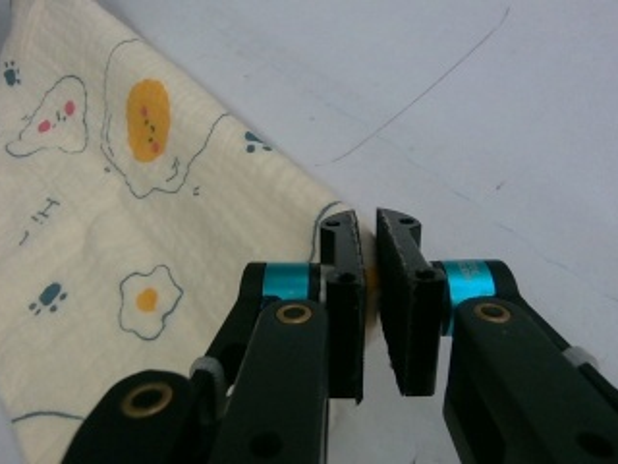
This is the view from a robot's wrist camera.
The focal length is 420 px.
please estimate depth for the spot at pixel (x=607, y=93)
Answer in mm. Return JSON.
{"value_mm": 160}

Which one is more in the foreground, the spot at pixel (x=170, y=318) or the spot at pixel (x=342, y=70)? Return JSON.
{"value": "spot at pixel (x=170, y=318)"}

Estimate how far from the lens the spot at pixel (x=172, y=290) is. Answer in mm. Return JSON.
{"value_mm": 166}

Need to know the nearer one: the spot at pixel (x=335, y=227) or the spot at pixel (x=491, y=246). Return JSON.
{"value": "spot at pixel (x=335, y=227)"}

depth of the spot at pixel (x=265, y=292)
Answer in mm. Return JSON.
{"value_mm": 83}

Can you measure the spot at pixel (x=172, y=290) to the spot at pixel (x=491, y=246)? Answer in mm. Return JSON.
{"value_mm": 120}

